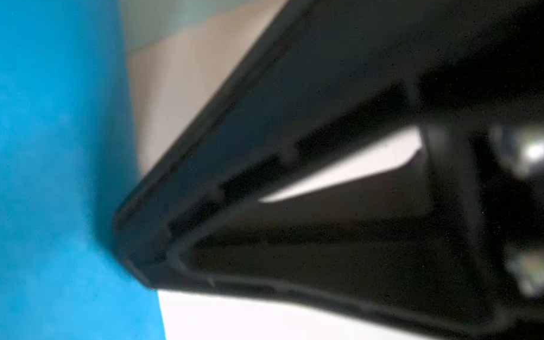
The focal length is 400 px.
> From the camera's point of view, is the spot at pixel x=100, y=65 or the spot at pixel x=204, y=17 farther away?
The spot at pixel x=204, y=17
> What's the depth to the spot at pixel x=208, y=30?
110 millimetres
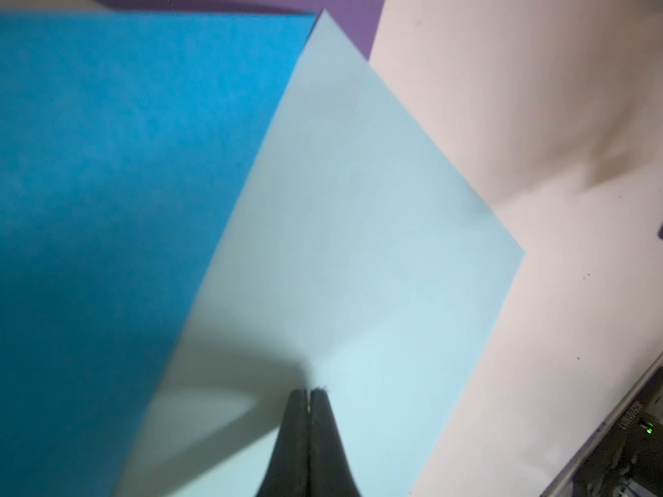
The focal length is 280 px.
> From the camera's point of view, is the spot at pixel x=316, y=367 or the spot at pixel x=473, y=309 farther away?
The spot at pixel x=473, y=309
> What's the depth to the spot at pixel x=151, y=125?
57 millimetres
